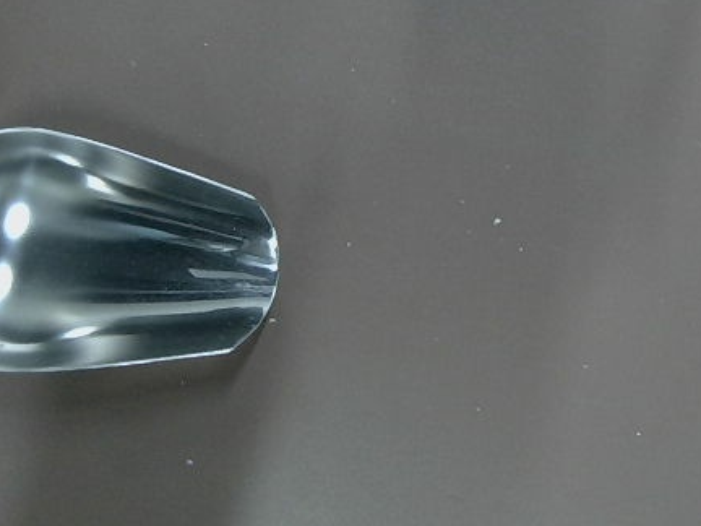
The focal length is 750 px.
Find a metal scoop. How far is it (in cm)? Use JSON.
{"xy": [80, 250], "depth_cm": 32.1}
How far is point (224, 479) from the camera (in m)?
0.338
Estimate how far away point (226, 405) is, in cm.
34.1
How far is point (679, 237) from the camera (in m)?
0.366
